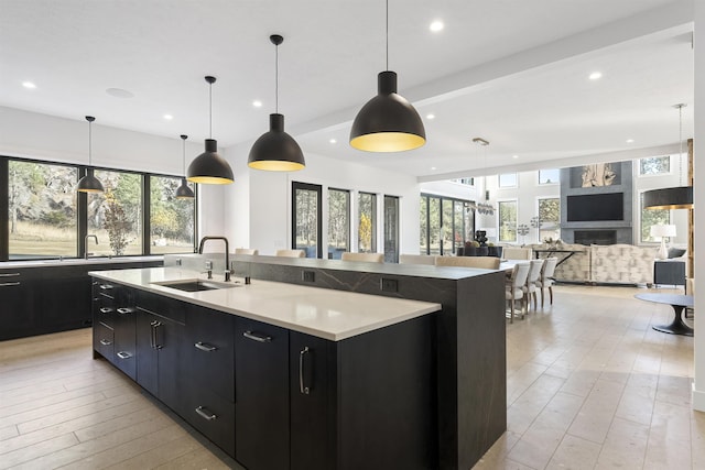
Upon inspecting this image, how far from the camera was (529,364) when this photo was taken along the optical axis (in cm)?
351

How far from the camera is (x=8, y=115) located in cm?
484

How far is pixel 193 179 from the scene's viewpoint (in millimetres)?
3904

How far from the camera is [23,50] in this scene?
3338 millimetres

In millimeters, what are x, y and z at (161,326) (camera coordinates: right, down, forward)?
(-1291, 618, 2500)

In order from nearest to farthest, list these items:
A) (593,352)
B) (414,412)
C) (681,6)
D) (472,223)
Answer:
(414,412), (681,6), (593,352), (472,223)

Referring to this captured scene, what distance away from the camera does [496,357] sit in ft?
7.32

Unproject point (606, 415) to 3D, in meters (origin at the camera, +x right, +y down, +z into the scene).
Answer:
(1.73, 1.23, 2.53)

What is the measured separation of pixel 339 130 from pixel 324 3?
3149 mm

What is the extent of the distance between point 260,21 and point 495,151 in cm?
575

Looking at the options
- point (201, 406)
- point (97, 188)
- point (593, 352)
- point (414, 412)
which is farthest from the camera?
point (97, 188)

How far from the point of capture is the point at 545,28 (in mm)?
3025

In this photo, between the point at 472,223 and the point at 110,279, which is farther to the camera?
the point at 472,223

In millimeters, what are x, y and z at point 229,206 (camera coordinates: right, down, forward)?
(-2297, -536, 6922)

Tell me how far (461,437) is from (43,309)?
202 inches

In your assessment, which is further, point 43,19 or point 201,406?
point 43,19

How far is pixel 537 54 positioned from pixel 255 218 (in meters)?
4.84

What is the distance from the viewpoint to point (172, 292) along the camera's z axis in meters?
2.42

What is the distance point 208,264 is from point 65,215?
358 cm

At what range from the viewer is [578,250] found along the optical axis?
30.2 ft

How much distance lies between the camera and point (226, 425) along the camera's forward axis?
1.98 meters

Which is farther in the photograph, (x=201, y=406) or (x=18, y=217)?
(x=18, y=217)

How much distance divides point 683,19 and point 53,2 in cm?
462
